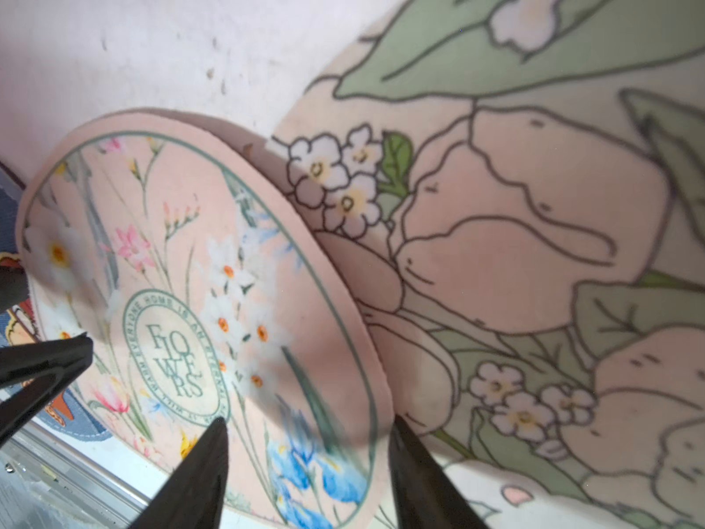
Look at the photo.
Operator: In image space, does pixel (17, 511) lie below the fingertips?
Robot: Yes.
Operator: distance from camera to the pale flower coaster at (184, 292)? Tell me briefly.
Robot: Roughly 111 mm.
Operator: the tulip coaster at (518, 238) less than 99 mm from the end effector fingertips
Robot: Yes
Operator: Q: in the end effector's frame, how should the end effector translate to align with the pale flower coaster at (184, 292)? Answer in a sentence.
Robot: The offset is 49 mm to the left and 29 mm up.
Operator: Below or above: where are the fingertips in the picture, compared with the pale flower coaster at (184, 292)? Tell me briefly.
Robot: The fingertips appear below the pale flower coaster at (184, 292) in the picture.
